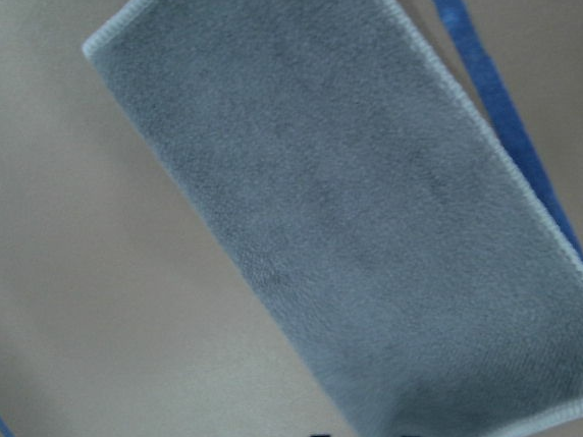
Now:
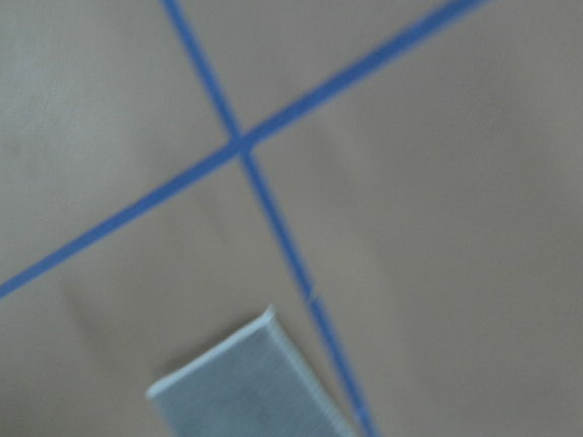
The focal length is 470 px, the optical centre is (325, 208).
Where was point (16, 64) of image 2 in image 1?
out of view
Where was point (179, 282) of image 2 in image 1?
out of view
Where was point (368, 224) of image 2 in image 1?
out of view
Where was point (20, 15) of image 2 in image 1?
out of view
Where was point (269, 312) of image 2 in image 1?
out of view
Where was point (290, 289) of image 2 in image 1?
out of view
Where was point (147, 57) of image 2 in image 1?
out of view
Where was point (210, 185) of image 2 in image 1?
out of view
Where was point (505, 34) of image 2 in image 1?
out of view
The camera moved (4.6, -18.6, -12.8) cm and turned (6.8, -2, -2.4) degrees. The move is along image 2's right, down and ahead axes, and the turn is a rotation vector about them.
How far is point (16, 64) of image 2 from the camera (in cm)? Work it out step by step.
In image 1: out of view, so can't triangulate
Depth ≈ 35.2 cm
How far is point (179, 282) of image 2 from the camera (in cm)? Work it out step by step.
In image 1: out of view, so can't triangulate
Depth ≈ 33.5 cm
